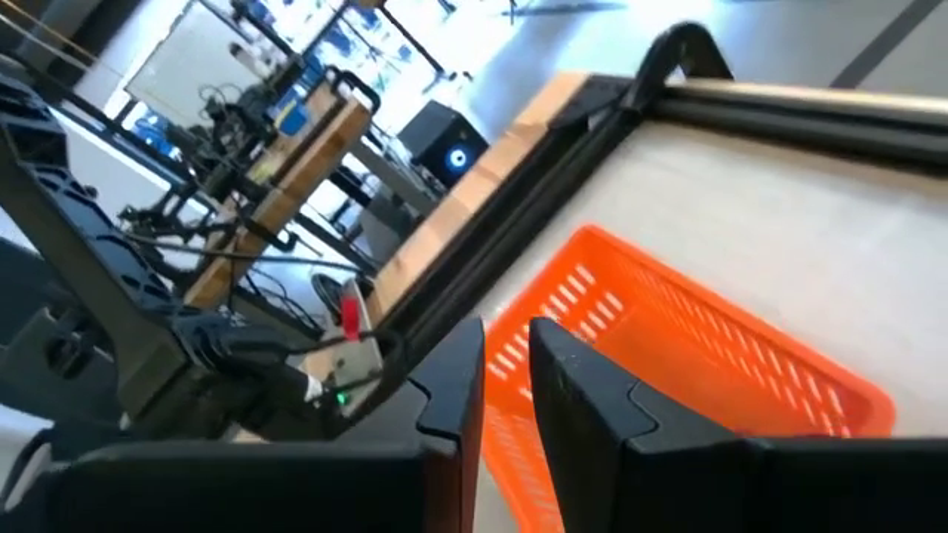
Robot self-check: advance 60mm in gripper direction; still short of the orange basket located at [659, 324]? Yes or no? yes
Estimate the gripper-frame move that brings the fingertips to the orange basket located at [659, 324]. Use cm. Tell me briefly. Move the gripper 8.8cm right, 6.1cm down and 12.9cm forward.
